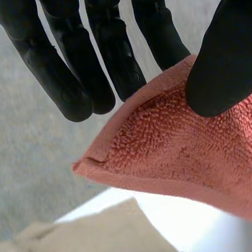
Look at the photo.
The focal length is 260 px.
- pixel x=6, y=66 camera depth: 57.4 cm
- depth separation pixel x=91, y=228 to pixel x=65, y=176: 18.1 cm
- depth gap pixel x=24, y=197 vs pixel x=224, y=225: 27.6 cm
- foreground pick, pixel x=44, y=137 vs pixel x=95, y=246: Pixel x=95, y=246
